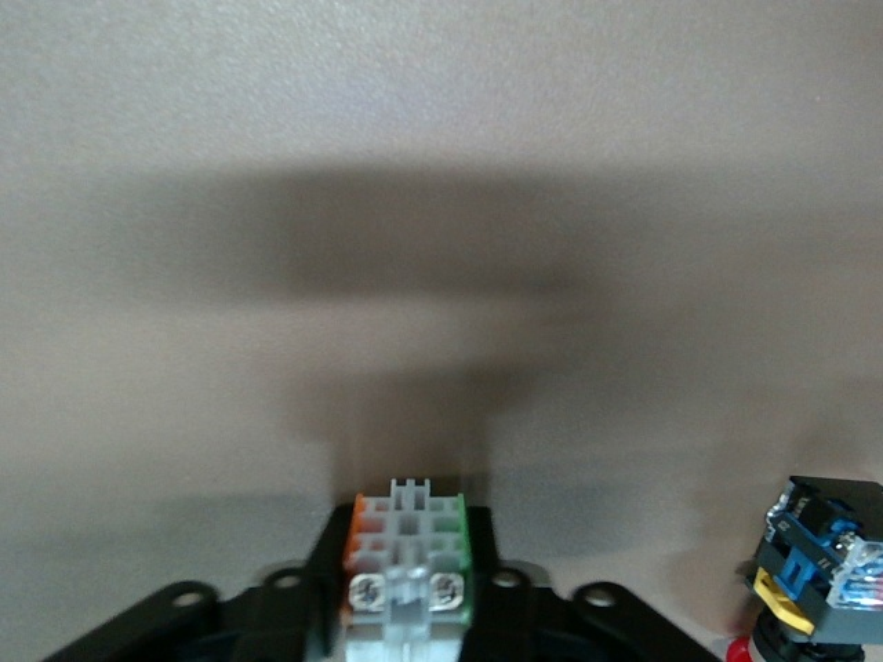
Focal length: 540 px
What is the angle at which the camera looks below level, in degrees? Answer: 68
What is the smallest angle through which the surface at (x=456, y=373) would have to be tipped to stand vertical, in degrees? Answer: 90
